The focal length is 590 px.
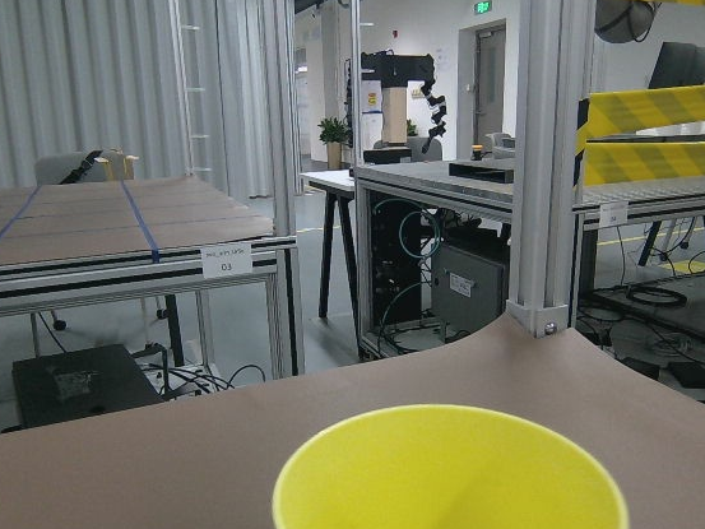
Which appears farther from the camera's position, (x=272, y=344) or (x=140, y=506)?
(x=272, y=344)

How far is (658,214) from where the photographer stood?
137.1 cm

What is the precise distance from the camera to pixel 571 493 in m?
0.152

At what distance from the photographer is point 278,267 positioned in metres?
1.024

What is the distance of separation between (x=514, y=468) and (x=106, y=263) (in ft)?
2.845

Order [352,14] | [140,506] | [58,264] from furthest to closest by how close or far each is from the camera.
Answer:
[352,14]
[58,264]
[140,506]

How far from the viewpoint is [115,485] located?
29.5 cm

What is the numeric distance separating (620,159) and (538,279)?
1.057m

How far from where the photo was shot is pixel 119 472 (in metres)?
0.306

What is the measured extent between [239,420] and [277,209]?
68.9 centimetres

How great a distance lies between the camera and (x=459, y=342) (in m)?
0.441

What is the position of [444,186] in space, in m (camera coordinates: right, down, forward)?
(0.271, -0.229, 1.747)

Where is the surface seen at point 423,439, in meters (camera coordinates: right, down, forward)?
(0.022, 0.054, 0.180)

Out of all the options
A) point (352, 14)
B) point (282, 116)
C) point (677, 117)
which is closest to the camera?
point (282, 116)

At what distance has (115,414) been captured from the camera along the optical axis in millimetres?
361

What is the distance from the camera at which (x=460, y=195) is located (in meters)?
1.655

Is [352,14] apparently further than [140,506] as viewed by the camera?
Yes

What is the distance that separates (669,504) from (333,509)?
182 mm

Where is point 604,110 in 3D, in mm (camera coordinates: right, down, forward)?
(556, -340, 1297)

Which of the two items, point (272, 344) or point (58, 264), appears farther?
point (272, 344)

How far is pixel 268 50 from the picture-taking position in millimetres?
952

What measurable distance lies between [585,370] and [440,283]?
1953 mm

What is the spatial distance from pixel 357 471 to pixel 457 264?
2.072 meters
